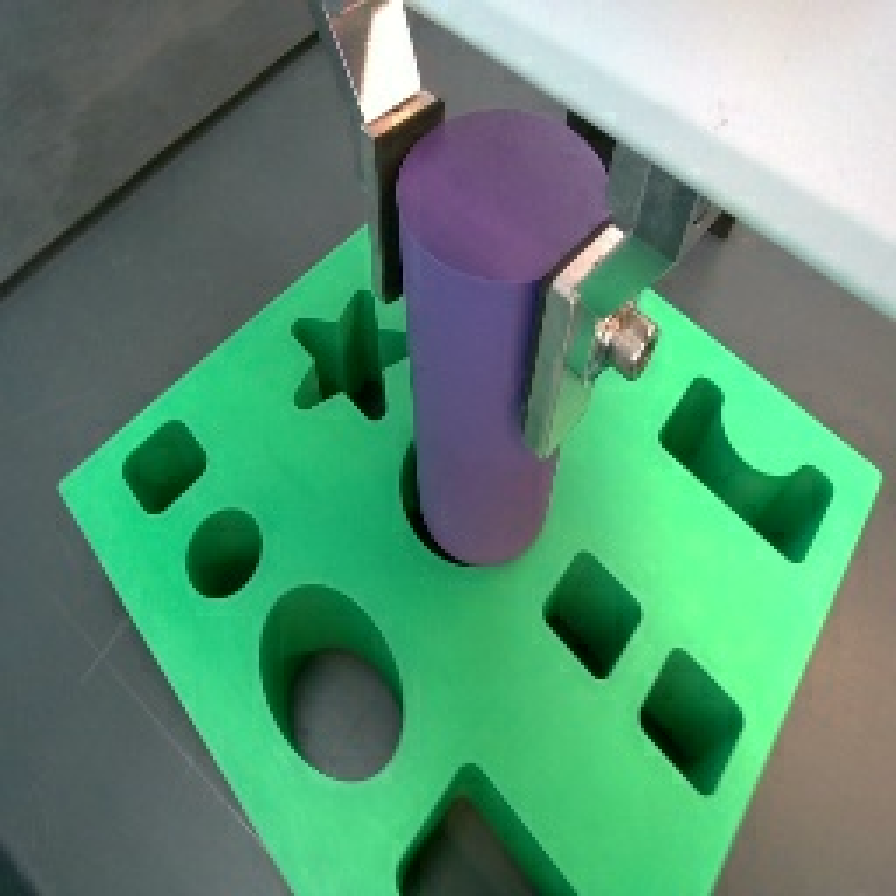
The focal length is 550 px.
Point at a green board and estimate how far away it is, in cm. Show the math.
Pixel: (610, 698)
Opposite edges: (110, 442), (783, 720)
Size in pixels = sqrt((783 - 110)^2 + (720 - 442)^2) = 728 px
Real size ≈ 25.3 cm
Depth = focal length * real size / size in pixels = 550 * 25.3 / 728 = 19.1 cm
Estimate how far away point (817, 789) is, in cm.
21.3
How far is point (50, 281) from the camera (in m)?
0.318
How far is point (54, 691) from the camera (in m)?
0.221
